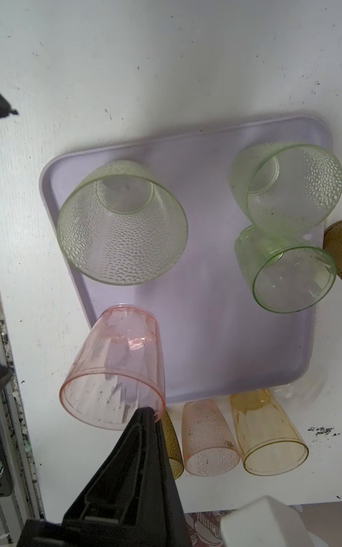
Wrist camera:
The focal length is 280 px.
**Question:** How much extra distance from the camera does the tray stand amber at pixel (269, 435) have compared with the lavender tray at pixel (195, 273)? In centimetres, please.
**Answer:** 5.6 centimeters

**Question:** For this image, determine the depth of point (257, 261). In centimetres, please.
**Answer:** 25.4 centimeters

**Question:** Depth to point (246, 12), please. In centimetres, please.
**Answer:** 20.6 centimeters

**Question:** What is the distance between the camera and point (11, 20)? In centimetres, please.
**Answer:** 19.0 centimeters

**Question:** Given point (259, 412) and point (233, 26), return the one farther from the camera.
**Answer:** point (259, 412)

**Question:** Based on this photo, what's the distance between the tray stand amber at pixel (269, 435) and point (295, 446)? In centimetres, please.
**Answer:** 5.4 centimeters

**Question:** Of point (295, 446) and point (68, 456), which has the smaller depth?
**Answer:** point (295, 446)

